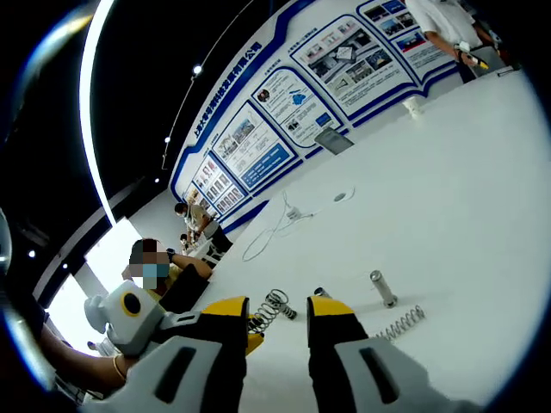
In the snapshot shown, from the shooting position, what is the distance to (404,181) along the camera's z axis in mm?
318

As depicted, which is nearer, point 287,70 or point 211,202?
point 287,70

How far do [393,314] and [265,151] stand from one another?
2.610 m

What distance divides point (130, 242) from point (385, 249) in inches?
195.28

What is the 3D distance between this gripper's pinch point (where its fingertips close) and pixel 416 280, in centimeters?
15.6

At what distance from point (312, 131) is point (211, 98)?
1.689m

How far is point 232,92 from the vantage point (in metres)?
2.114

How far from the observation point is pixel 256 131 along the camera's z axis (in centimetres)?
237.7

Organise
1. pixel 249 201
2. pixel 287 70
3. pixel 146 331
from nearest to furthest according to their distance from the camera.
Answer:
pixel 146 331
pixel 287 70
pixel 249 201

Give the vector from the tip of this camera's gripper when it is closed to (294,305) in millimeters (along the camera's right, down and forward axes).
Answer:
(21, 93, 147)

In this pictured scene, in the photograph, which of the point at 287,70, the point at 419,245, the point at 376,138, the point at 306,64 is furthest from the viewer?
the point at 287,70

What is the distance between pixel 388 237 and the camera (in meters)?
0.244

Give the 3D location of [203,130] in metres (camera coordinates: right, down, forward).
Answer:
(-1.314, -1.442, 2.742)

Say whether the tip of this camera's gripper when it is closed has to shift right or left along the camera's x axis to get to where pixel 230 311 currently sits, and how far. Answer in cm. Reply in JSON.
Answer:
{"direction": "left", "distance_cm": 2.8}

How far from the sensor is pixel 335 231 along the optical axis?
37.6 centimetres

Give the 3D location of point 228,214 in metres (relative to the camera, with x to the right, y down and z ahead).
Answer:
(-1.104, 0.044, 3.887)

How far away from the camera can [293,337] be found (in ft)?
0.694

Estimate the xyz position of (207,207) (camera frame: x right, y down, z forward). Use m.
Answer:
(-1.726, -0.118, 4.128)

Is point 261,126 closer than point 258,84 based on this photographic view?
No

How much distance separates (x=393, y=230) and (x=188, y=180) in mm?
4258

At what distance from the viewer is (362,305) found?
0.185 metres

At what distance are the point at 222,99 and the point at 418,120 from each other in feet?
8.537

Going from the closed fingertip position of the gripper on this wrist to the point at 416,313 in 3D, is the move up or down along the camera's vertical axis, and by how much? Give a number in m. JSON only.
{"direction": "down", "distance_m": 0.037}

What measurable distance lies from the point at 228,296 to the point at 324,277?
0.319 meters

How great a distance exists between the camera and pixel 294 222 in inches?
23.41

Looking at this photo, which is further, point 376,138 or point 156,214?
point 156,214

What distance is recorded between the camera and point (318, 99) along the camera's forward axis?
1771mm
